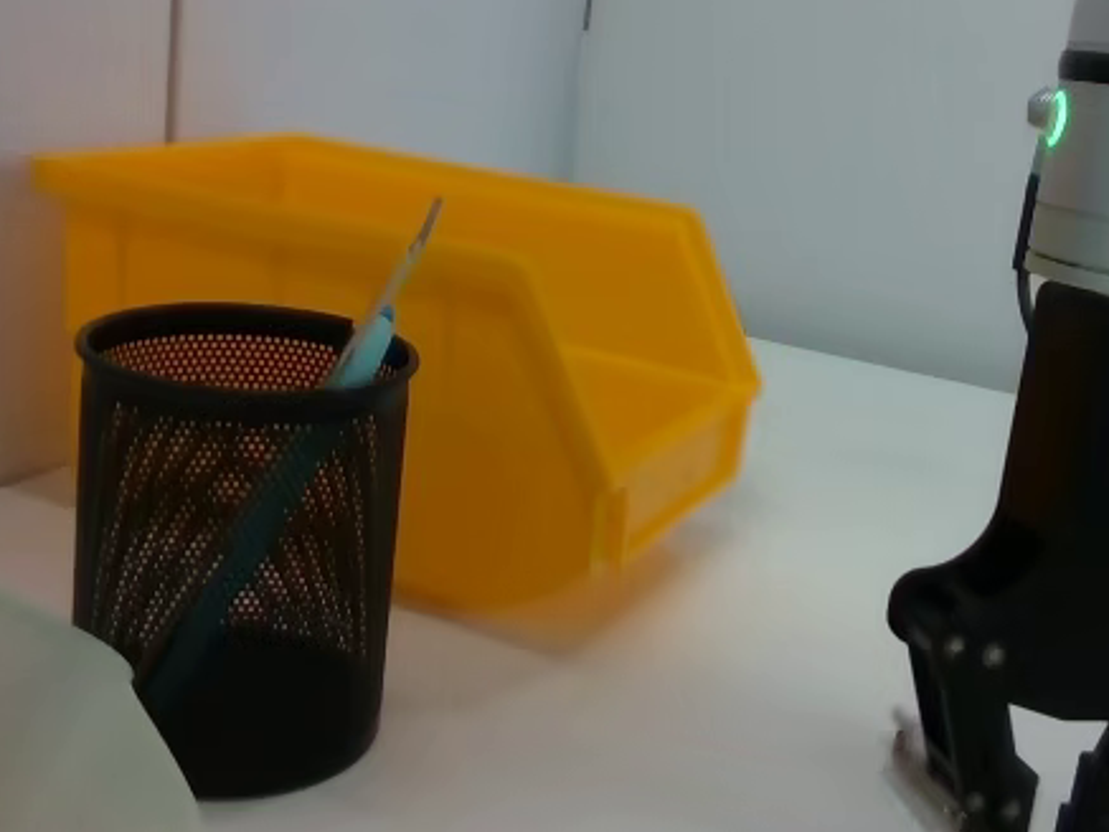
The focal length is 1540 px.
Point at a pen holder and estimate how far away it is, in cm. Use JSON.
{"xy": [214, 452], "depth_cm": 35.2}
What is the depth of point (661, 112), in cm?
94.7
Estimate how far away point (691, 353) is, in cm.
57.0
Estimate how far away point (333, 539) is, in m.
0.373
